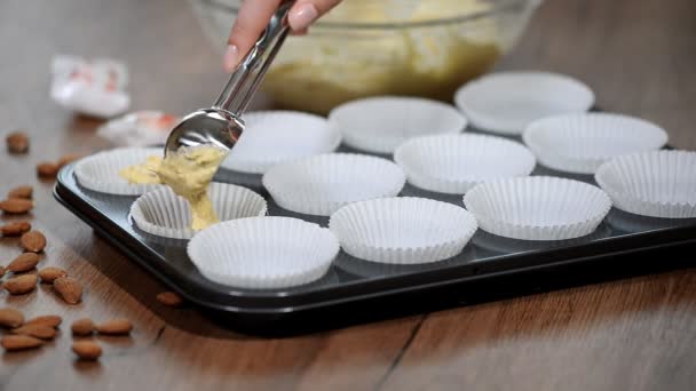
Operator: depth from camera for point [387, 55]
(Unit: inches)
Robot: 38.4
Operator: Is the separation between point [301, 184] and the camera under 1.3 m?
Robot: yes
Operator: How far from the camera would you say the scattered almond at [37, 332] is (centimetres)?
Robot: 73.2
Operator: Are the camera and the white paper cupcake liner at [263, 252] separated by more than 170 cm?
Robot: no
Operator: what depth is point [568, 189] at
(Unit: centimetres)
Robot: 83.2
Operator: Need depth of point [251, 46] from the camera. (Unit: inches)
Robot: 32.6
